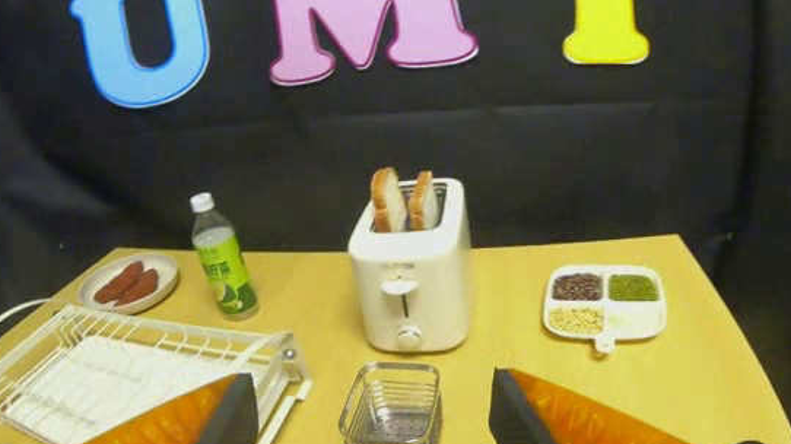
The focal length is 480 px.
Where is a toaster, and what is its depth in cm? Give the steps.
Pixel: (404, 263)
Opposite edges: (353, 271), (467, 262)
Span in pixels = √((467 - 353)² + (271 - 262)²) = 114 px
Real span ≈ 12.1 cm
Distance = focal length · real span / span in pixels = 480 · 12.1 / 114 = 50.9 cm
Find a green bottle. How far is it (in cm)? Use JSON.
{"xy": [218, 244], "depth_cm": 61.3}
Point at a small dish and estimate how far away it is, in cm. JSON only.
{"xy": [159, 263], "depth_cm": 80.9}
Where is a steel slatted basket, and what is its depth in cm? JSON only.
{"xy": [393, 409], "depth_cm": 41.5}
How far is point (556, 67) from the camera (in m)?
0.729
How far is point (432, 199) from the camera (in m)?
0.587
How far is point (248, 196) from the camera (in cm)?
88.2
